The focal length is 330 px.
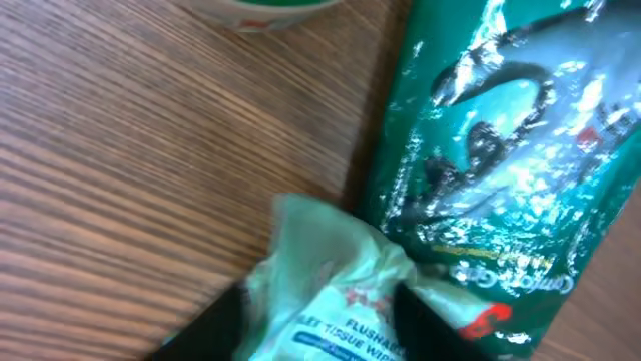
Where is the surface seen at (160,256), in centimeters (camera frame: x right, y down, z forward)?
(-6.6, 3.1, 13.3)

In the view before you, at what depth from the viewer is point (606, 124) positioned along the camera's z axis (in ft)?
0.429

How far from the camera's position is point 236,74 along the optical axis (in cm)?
11.8

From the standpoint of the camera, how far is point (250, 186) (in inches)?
5.27

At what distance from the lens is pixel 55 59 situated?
0.102 metres

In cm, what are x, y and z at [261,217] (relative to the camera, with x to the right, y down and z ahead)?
(-2.6, 1.5, 14.0)

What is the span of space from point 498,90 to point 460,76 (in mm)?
16

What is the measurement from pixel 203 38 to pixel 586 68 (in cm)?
14.3

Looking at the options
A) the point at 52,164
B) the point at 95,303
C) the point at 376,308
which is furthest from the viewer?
the point at 95,303

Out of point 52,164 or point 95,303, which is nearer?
point 52,164

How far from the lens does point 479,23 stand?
118 millimetres

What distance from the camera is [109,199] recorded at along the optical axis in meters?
0.120

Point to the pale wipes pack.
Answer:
[331, 266]

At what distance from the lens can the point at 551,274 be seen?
0.147m

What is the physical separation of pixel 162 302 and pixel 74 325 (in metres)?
0.035

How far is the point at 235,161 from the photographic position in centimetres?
12.9

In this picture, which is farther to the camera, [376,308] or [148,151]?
[148,151]

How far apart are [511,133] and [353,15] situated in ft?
0.254
